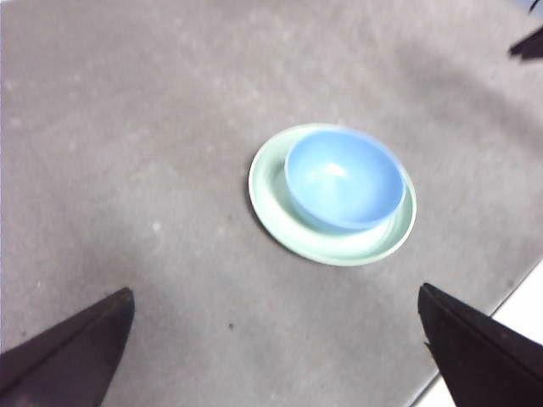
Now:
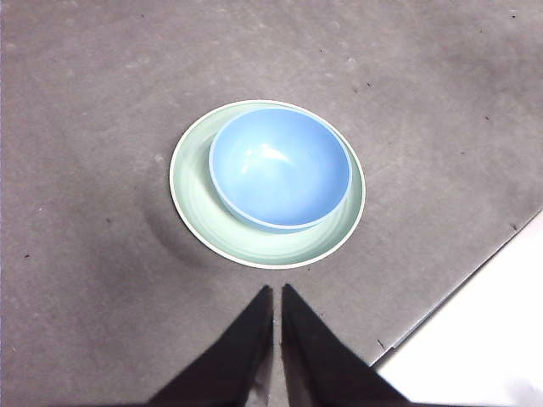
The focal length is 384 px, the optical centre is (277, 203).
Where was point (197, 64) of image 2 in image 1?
[195, 133]
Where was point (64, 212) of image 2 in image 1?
[63, 286]
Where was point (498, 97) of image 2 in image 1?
[487, 152]
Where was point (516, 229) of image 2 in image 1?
[516, 286]
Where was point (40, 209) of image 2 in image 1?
[38, 285]
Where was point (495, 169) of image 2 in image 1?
[490, 224]
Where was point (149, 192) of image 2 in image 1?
[147, 262]
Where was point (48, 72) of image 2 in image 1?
[51, 146]
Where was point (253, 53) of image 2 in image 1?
[248, 120]
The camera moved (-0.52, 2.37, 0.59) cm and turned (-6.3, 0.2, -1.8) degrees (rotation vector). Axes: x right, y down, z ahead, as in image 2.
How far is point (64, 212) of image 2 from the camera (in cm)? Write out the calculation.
Same point in image 1: (63, 286)
Lens distortion: small
With the camera's turn undone = (63, 286) rotated by (6.3, -0.2, 1.8) degrees = (63, 236)
Parallax in y = 236 - 212 = 24 px
Pixels from centre = 236 - 203 = 33 px
Depth = (focal length * move down - pixels from centre * move ahead) / parallax = (384 * 2.37 - 33 * 0.59) / 24 = (910.08 - 19.47) / 24 = 890.61 / 24 = 37.1 cm
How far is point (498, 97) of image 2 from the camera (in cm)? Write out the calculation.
Same point in image 1: (487, 152)
Lens distortion: small
With the camera's turn undone = (487, 152) rotated by (6.3, -0.2, 1.8) degrees = (492, 115)
Parallax in y = 115 - 97 = 18 px
Pixels from centre = 115 - 203 = -88 px
Depth = (focal length * move down - pixels from centre * move ahead) / parallax = (384 * 2.37 - (-88) * 0.59) / 18 = (910.08 - (-51.92)) / 18 = 962 / 18 = 53.4 cm
